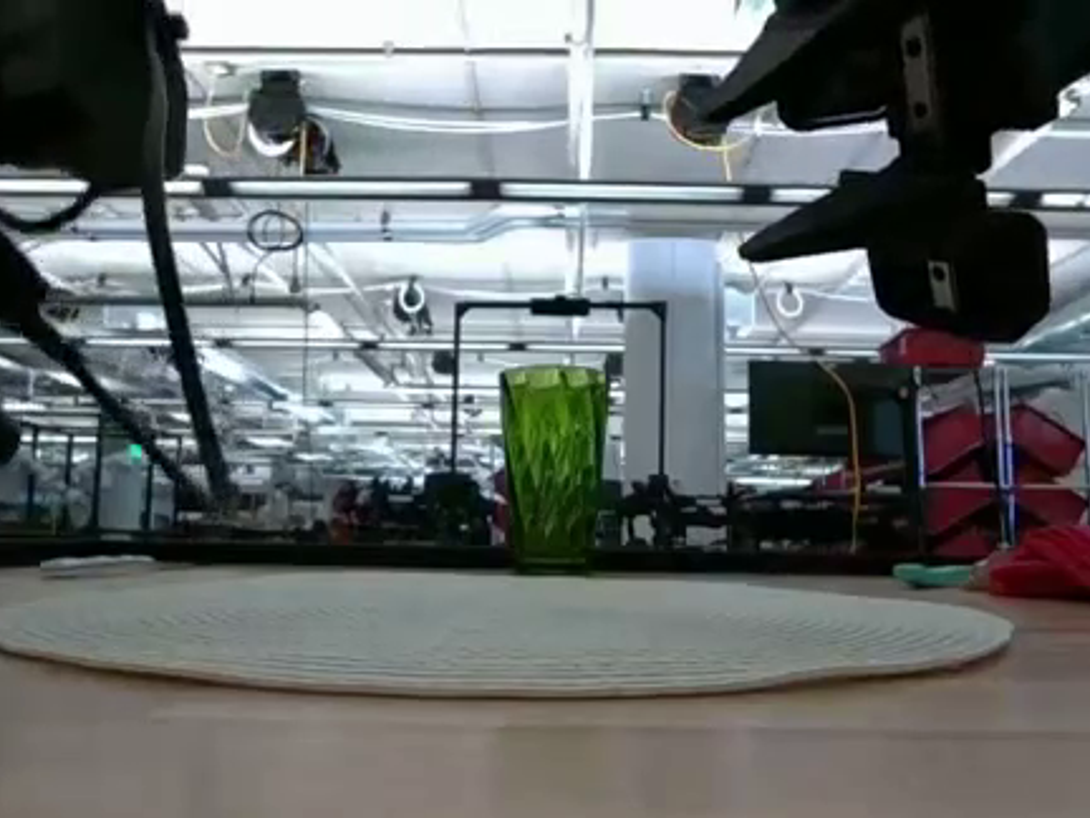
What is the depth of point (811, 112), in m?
0.330
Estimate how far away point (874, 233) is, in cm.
25.8
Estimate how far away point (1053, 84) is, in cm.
25.5
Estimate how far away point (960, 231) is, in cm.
26.2
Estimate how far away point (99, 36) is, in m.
0.274
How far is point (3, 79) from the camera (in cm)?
27.2
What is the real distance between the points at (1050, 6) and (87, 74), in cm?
30.0
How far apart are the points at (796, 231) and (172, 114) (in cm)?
22.9
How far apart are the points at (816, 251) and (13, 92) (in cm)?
26.7
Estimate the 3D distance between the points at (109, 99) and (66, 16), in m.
0.026
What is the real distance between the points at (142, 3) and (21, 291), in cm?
11.3
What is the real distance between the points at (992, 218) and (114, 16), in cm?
31.1
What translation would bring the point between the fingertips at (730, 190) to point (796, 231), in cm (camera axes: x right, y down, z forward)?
2.2, 1.0, 0.8
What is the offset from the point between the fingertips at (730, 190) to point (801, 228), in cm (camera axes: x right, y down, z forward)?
2.4, 0.9, 0.8
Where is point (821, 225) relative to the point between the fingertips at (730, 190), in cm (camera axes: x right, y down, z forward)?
2.9, 0.9, 0.6
